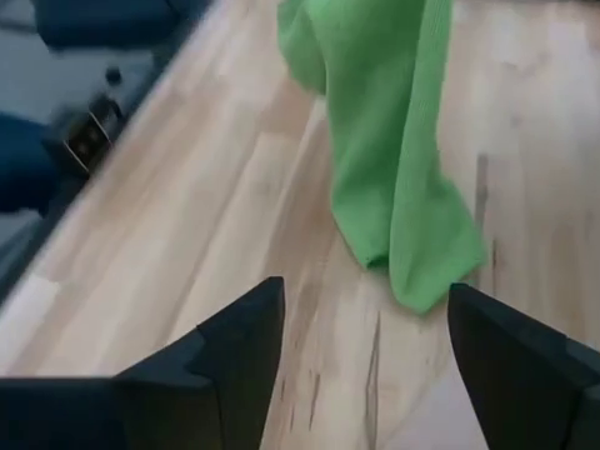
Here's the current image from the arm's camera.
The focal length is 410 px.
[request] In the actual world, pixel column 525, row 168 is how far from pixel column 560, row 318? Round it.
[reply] about 6 in
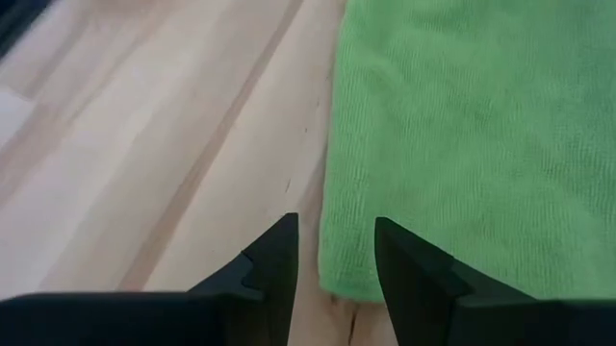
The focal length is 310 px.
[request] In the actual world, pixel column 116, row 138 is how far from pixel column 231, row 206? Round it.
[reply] about 3 in
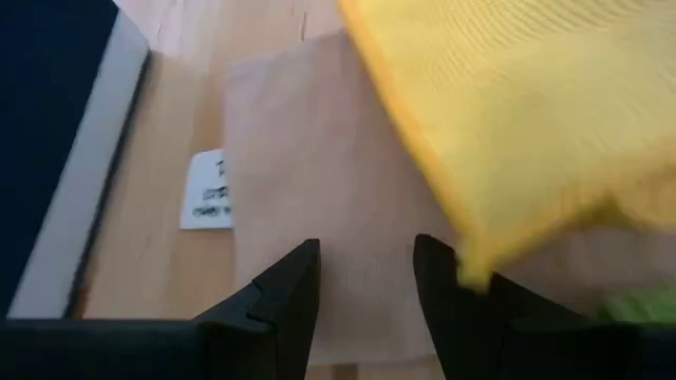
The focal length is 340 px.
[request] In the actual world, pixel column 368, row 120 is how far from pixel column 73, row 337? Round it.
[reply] about 4 in
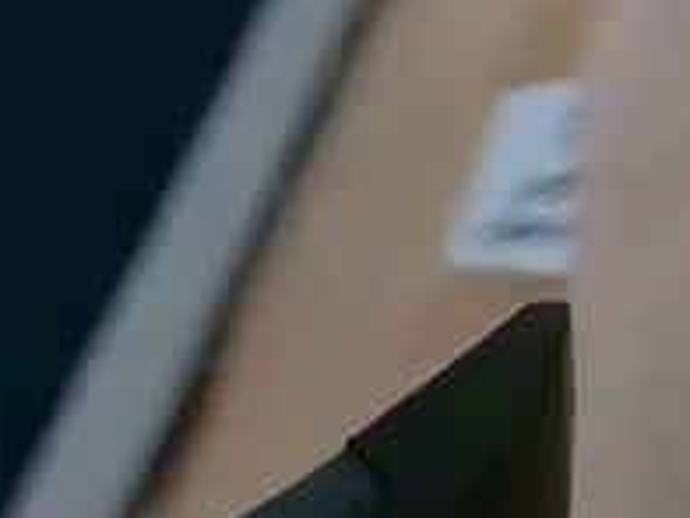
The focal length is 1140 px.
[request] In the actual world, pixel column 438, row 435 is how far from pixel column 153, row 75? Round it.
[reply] about 6 in
